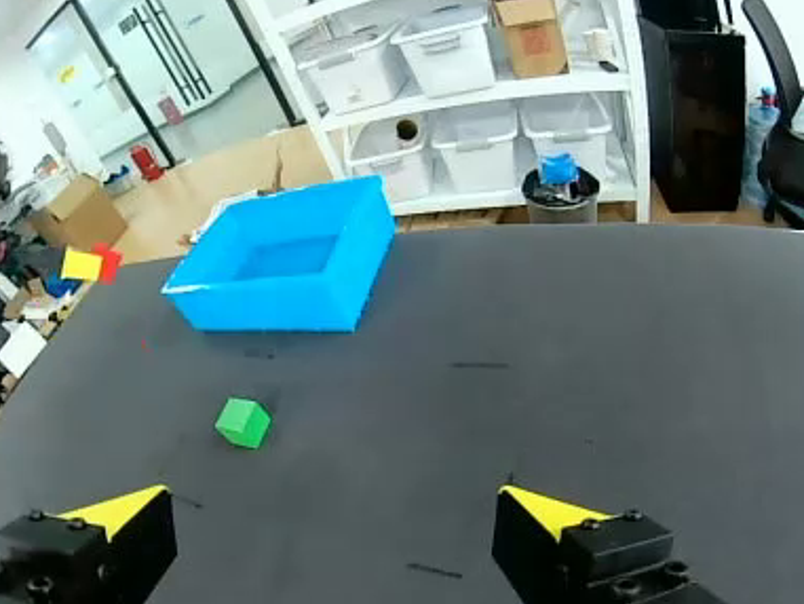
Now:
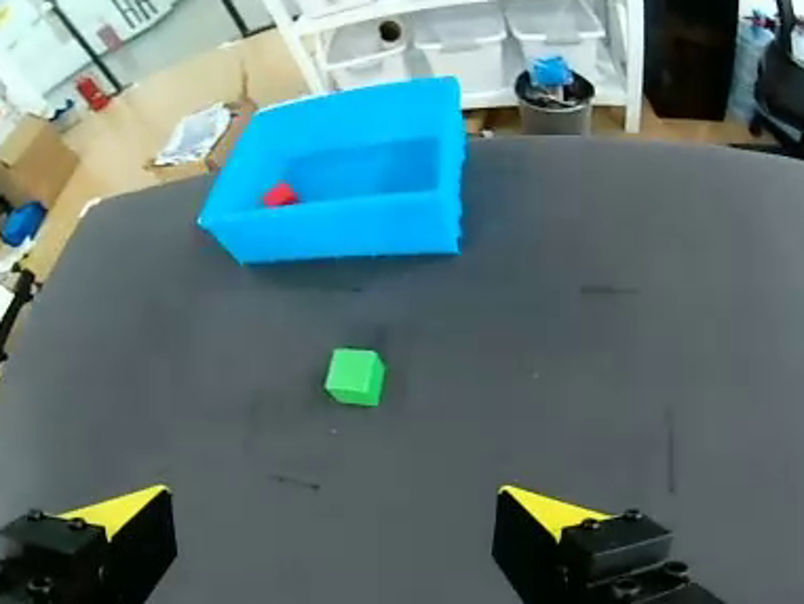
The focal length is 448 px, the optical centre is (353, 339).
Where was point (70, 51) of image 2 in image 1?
[128, 119]
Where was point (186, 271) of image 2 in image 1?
[161, 332]
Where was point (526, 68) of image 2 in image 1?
[535, 167]
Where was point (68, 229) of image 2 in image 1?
hidden
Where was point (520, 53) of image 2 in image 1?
[532, 152]
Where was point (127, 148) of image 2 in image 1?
[172, 221]
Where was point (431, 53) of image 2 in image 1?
[447, 153]
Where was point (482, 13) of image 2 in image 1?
[497, 112]
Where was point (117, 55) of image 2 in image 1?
[176, 129]
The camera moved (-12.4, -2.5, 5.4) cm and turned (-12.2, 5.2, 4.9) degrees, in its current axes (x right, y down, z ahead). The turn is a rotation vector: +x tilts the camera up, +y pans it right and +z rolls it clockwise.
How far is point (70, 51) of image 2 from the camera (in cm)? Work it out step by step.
Match in image 1: (128, 119)
Lens distortion: too large to triangulate
Depth by eye ~ 281.1 cm
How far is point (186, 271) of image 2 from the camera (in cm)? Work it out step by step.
Match in image 1: (161, 332)
Lens distortion: too large to triangulate
Depth by eye ~ 45.7 cm
